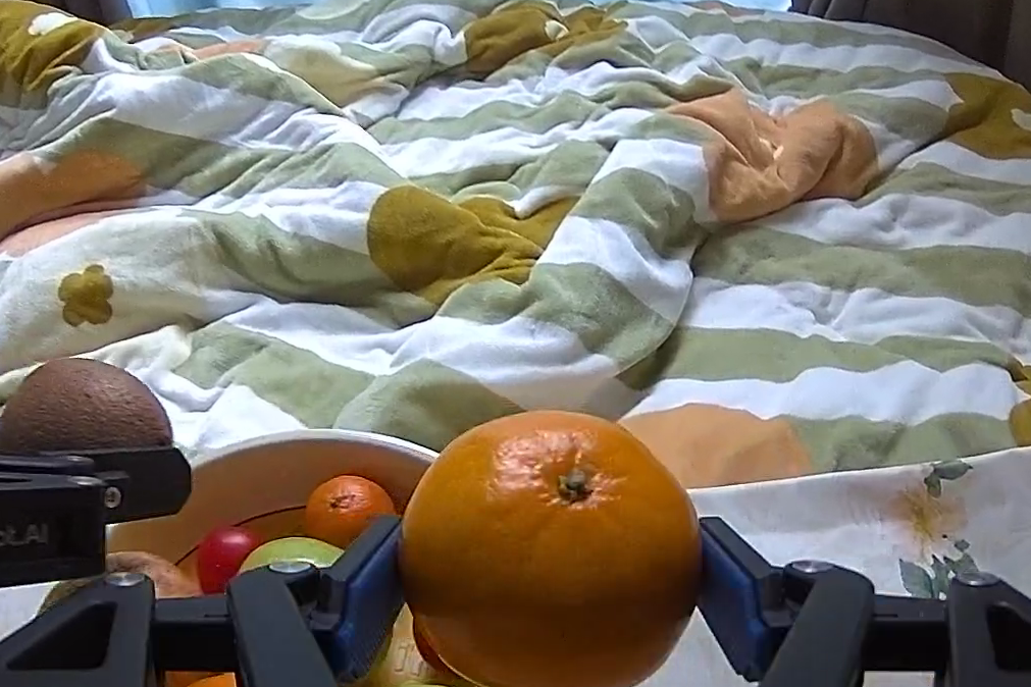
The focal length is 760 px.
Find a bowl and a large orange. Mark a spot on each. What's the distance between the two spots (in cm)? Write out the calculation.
Bowl: pixel (259, 485), depth ≈ 27.5 cm
Large orange: pixel (548, 553), depth ≈ 10.9 cm
Difference in the image plane ≈ 11.2 cm
Depth difference = 27.5 − 10.9 = 16.6 cm
Total distance = √(difference in the image plane² + depth difference²) = √(11.2² + 16.6²) = 20.0 cm
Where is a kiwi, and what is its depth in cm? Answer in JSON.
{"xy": [72, 402], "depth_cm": 18.0}
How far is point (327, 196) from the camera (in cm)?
67.6
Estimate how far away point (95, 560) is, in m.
0.119
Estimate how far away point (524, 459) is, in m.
0.118
